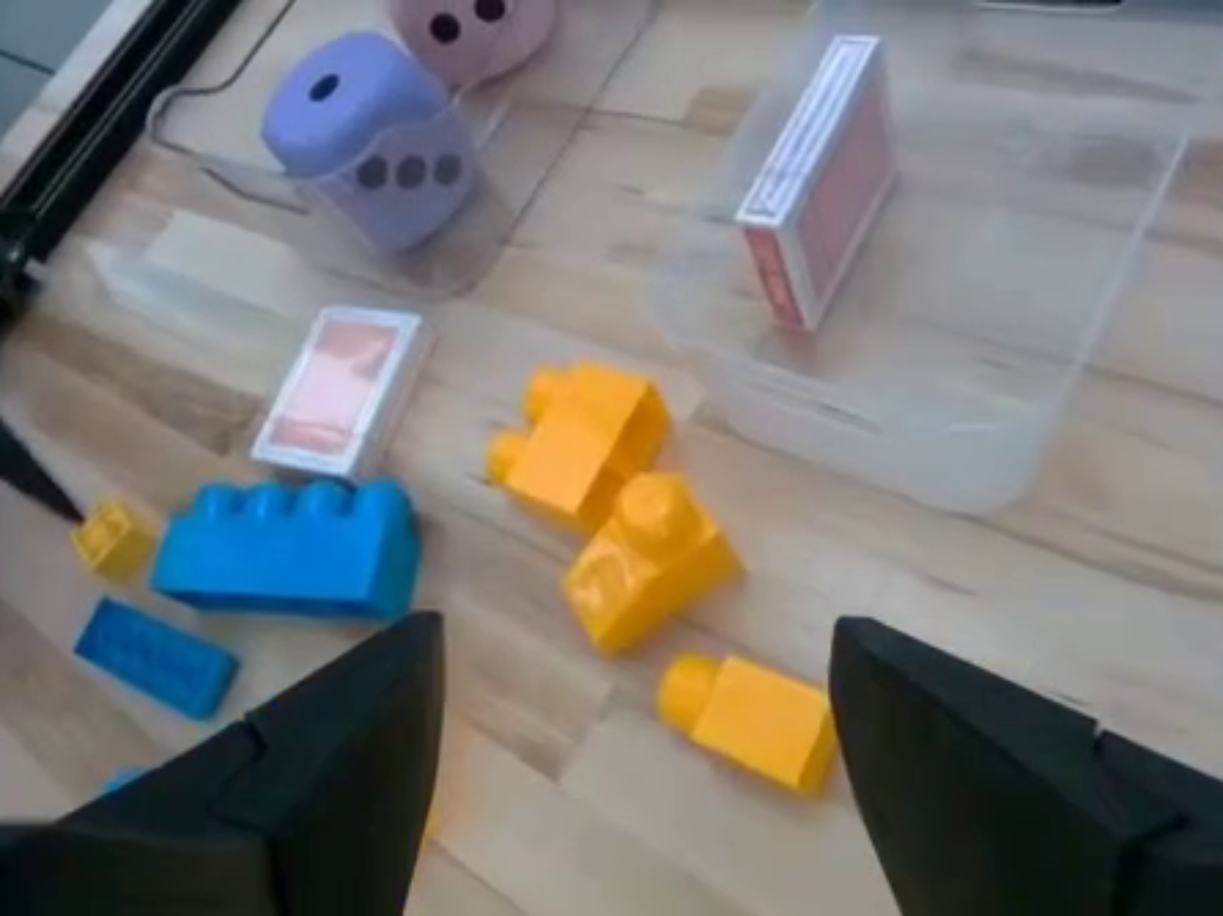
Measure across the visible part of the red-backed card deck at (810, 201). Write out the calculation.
Real span ~ 9.6 cm
Edge pixels: (765, 291), (882, 64)
Span in pixels = sqrt((882 - 765)**2 + (291 - 64)**2) = 255 px
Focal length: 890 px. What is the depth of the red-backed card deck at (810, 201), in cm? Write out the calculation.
Depth = focal length * real span / span in pixels = 890 * 9.6 / 255 = 33.5 cm
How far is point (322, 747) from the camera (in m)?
0.070
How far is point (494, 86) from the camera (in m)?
0.519
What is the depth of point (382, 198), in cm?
44.6
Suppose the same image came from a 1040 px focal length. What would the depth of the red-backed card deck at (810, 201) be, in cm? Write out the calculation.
Depth = focal length * real span / span in pixels = 1040 * 9.6 / 255 = 39.2 cm
